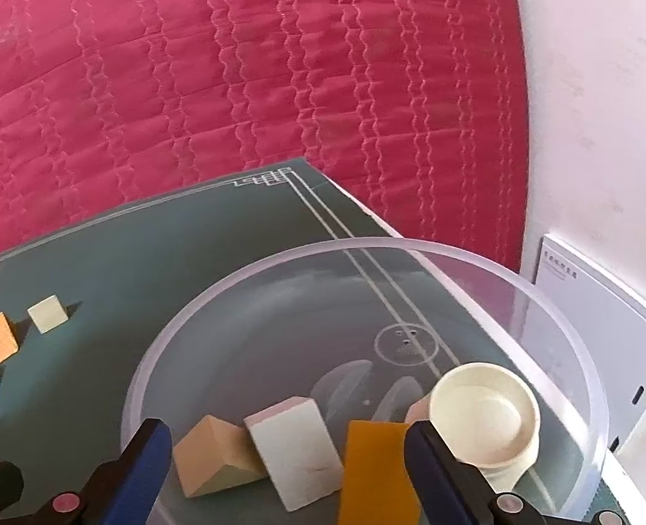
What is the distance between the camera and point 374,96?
0.599 metres

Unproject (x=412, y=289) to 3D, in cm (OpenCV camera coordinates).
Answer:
(6.2, 1.7, 26.2)

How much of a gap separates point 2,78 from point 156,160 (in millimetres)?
311

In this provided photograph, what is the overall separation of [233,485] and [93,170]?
0.543 metres

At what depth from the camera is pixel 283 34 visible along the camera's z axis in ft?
1.698

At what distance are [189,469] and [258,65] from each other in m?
0.553

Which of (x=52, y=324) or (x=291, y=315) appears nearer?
(x=291, y=315)

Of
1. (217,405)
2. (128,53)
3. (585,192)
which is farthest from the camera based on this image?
(585,192)

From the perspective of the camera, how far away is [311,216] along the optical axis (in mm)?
395

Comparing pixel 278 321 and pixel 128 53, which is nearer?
pixel 278 321

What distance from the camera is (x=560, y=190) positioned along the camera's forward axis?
69.9cm

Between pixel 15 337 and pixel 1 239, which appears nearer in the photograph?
pixel 15 337

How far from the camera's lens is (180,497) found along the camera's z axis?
13.1cm

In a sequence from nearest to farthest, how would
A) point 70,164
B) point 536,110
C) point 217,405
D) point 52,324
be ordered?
point 217,405
point 52,324
point 70,164
point 536,110

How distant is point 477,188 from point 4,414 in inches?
31.37

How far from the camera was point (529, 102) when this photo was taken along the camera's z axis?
0.696m

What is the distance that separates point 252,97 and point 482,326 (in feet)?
1.580

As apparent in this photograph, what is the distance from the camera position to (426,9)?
55.0 centimetres

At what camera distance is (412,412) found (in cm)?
16.1

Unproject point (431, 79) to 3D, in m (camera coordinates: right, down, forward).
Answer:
(0.194, -0.326, 0.609)

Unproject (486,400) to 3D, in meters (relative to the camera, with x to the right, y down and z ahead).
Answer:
(0.072, 0.056, 0.148)

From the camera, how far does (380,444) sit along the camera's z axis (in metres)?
0.121

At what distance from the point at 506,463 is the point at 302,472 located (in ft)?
0.271
